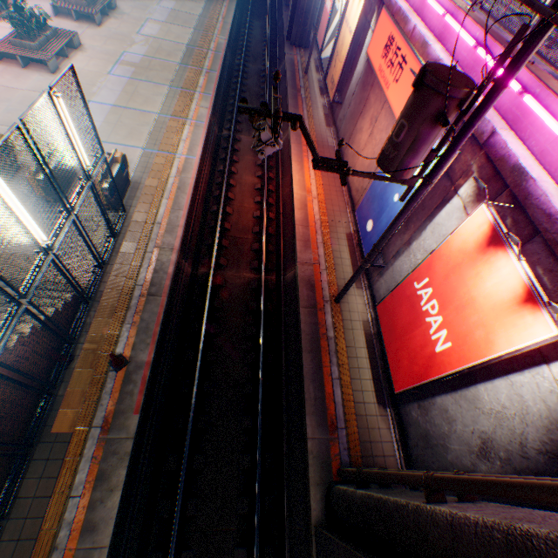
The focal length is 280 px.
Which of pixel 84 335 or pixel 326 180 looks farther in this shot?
pixel 326 180

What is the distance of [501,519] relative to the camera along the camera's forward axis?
119 inches

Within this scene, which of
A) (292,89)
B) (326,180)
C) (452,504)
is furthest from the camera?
(292,89)

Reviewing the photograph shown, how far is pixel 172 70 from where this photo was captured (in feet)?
56.0

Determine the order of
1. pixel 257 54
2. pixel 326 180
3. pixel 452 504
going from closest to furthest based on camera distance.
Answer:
pixel 452 504
pixel 326 180
pixel 257 54

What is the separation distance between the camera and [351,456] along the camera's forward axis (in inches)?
301

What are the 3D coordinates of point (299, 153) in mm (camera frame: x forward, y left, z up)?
(14961, -1099, 6756)

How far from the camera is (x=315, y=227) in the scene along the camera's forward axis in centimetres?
1216

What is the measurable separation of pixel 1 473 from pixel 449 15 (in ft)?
53.5

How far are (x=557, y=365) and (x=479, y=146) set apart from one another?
4.73 m

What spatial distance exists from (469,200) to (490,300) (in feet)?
8.78

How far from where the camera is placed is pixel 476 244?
5.36 metres

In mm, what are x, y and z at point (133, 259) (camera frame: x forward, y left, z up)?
(9641, 5016, 678)

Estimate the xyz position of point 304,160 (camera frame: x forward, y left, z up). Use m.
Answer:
(14.67, -1.35, 6.21)

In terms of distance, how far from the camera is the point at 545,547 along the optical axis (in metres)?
2.47

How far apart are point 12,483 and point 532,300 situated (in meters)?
10.8

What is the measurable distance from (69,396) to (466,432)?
374 inches

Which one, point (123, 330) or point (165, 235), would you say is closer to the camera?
point (123, 330)

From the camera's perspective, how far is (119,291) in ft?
29.3

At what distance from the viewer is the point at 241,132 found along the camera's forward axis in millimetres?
17094

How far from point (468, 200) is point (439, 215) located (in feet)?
3.06

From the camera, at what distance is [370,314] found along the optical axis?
33.3 feet

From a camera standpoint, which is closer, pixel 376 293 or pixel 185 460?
pixel 185 460
